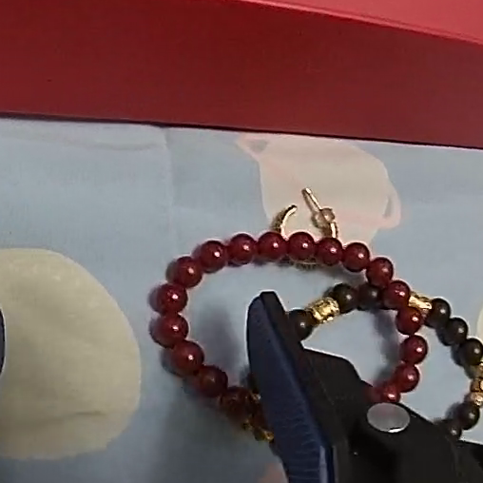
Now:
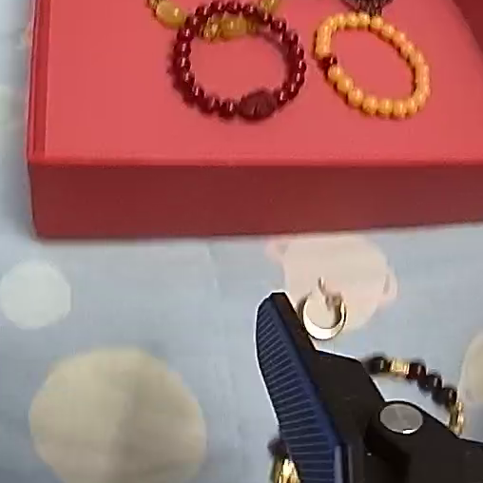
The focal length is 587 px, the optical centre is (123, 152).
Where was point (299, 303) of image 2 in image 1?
[276, 214]
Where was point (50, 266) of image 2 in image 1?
out of view
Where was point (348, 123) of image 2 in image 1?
hidden
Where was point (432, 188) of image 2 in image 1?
[451, 81]
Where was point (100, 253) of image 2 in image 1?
[23, 128]
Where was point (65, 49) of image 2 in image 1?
out of view
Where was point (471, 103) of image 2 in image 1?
out of view
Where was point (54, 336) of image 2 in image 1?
out of view
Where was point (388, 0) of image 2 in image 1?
out of view
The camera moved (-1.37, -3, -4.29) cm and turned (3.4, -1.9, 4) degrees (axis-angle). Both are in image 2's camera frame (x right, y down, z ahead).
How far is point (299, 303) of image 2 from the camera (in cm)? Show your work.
Same point in image 1: (276, 214)
Lens distortion: too large to triangulate
Depth by eye: about 19.3 cm
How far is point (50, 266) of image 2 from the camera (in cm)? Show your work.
Same point in image 1: out of view, so can't triangulate
Depth by eye: about 19.5 cm
